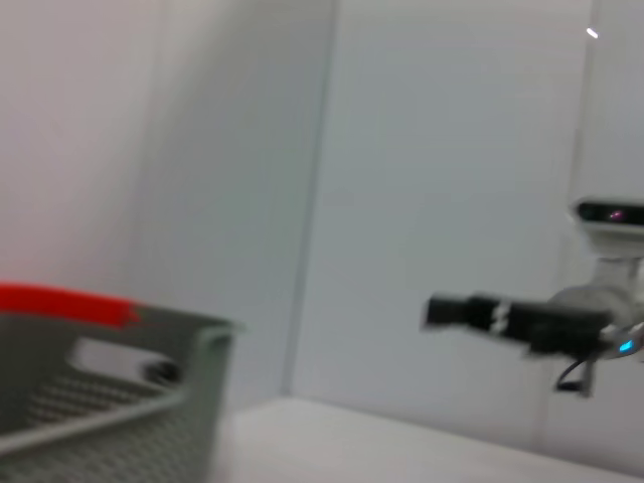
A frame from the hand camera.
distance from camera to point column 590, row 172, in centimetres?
Point column 590, row 172 sits about 83.5 centimetres away.
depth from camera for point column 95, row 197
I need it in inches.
It's roughly 24.6 inches from the lens.
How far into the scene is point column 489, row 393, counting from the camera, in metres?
Looks like 0.881 metres.
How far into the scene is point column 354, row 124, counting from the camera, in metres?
0.950 metres or so.
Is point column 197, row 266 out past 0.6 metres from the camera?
Yes
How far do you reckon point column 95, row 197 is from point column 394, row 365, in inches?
Around 20.1 inches, point to point.
